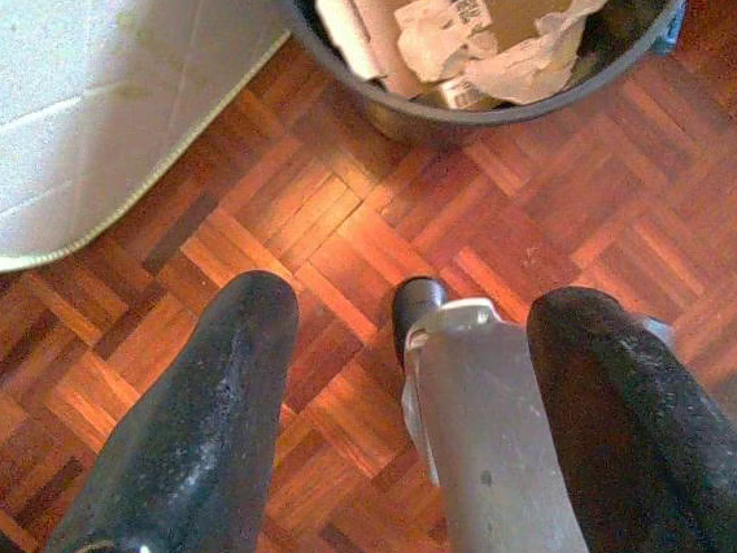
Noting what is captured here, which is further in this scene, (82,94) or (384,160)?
(384,160)

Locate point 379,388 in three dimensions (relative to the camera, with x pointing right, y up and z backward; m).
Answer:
(0.013, -0.134, -0.622)

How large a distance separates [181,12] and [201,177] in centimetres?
23.6

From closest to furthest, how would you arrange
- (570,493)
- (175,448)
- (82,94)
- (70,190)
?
(175,448), (570,493), (82,94), (70,190)

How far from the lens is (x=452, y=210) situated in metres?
0.623

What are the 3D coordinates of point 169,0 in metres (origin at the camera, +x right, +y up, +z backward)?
(-0.148, 0.205, -0.389)

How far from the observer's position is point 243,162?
2.035ft

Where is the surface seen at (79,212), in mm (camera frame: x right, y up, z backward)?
(-284, 63, -516)

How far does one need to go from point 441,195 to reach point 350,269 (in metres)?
0.139

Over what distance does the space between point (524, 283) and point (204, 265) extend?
383 mm

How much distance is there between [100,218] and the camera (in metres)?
0.562

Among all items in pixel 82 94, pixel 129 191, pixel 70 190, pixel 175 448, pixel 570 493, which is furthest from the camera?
pixel 129 191

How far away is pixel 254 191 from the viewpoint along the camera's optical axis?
0.621 metres

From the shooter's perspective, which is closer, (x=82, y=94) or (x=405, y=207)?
(x=82, y=94)

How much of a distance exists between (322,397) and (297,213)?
0.725 ft

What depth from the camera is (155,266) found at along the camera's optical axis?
0.625 metres

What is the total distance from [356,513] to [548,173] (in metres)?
0.468

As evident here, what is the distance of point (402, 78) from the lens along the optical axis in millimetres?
468

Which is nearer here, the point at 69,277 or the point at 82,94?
the point at 82,94

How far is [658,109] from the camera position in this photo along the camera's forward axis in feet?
2.029

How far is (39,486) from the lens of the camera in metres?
0.635

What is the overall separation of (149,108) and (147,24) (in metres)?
0.102

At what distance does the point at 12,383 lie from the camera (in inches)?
24.91
